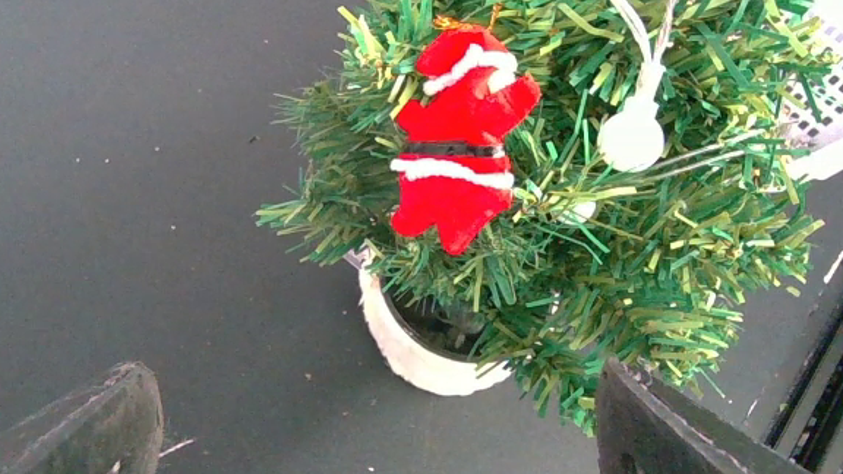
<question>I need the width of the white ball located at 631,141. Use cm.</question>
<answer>~1.5 cm</answer>
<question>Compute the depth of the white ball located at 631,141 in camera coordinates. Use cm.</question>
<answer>~13.7 cm</answer>
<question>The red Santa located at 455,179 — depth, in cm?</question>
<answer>~14.4 cm</answer>
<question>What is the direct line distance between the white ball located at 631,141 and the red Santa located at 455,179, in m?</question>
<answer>~0.043 m</answer>
